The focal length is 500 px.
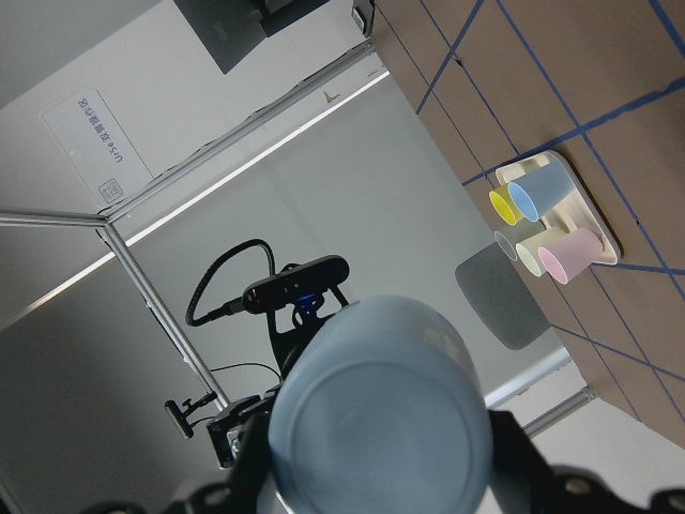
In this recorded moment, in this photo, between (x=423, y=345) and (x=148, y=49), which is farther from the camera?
(x=148, y=49)

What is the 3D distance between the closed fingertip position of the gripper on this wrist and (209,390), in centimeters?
135.5

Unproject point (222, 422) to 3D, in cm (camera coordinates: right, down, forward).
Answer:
(-7.4, 10.0, 30.2)

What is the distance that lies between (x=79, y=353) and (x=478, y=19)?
254.3 cm

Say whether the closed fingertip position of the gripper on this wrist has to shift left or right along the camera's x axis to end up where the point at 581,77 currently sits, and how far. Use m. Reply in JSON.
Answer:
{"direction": "right", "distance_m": 0.285}

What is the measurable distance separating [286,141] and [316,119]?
0.621 feet

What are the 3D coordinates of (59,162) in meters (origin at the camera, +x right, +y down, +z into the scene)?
(-1.448, -0.482, 2.520)

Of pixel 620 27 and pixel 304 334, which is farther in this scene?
pixel 620 27

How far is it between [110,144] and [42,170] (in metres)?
0.374

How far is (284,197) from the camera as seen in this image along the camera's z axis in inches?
100.44

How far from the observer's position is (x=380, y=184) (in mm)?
2543

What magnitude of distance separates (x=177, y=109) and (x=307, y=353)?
2.650 metres

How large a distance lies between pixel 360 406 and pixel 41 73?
2.942 meters

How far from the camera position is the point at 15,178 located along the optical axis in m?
2.516

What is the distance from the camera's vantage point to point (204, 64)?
2510 mm

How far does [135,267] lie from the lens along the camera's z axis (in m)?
1.397

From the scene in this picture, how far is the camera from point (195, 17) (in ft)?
3.432

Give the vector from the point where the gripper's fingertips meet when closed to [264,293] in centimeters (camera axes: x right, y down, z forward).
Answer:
(-7.4, -2.9, 22.7)

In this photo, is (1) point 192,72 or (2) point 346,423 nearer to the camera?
(2) point 346,423

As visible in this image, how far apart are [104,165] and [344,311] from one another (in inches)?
106.61

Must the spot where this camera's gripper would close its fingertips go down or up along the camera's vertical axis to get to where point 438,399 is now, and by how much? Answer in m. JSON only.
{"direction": "up", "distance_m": 0.023}

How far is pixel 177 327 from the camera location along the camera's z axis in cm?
140.2

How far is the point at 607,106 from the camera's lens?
0.610 meters

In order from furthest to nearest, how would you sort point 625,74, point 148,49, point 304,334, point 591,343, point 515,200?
point 148,49 > point 591,343 > point 515,200 > point 625,74 > point 304,334

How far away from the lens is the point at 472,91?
95.0 centimetres

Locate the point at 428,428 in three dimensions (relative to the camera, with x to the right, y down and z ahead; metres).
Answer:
(0.021, 0.042, 0.122)

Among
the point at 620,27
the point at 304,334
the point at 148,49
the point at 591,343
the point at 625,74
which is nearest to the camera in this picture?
the point at 304,334
